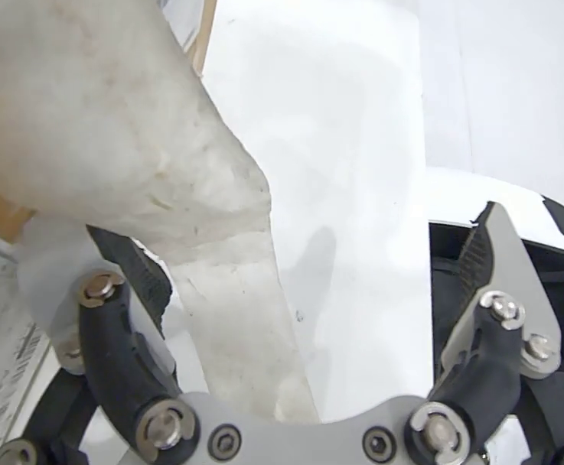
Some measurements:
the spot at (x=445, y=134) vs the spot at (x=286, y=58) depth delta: 96 centimeters
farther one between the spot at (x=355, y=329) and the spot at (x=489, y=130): the spot at (x=489, y=130)
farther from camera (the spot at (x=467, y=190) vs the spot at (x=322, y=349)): the spot at (x=467, y=190)
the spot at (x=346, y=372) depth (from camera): 20 centimeters
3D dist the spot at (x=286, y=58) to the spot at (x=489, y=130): 131 centimeters
